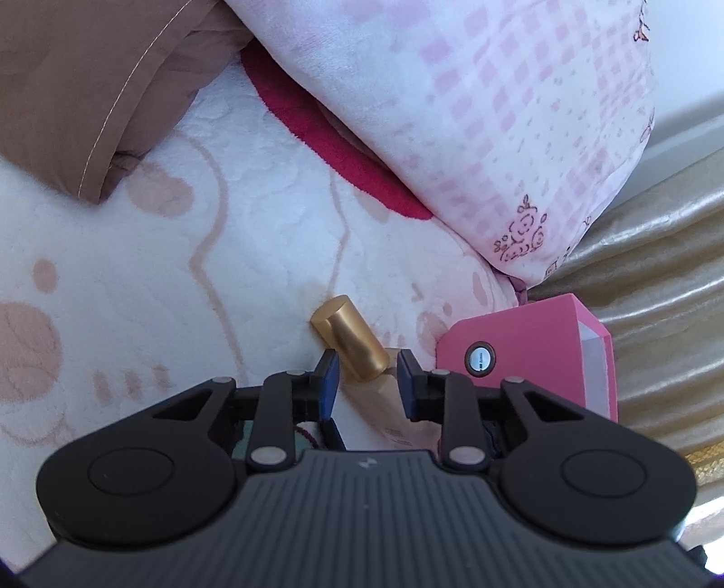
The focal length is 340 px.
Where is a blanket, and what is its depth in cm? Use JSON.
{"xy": [254, 215], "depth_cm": 16.3}
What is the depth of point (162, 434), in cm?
6.1
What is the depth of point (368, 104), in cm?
15.5
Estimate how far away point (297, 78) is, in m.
0.146
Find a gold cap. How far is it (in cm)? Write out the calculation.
Pixel: (338, 321)
Opposite edges: (324, 302), (376, 377)
Apparent span = √((376 - 324)² + (377 - 302)²) = 91 px
True span ≈ 4.8 cm
Distance from the camera = focal length · true span / apparent span = 340 · 4.8 / 91 = 17.9 cm
